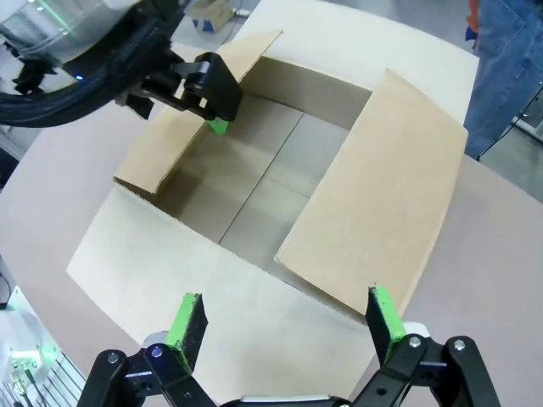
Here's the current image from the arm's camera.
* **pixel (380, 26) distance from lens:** 36 centimetres
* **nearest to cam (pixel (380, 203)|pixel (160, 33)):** pixel (160, 33)
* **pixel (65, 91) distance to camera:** 13 centimetres
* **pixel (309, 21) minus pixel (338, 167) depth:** 12 centimetres
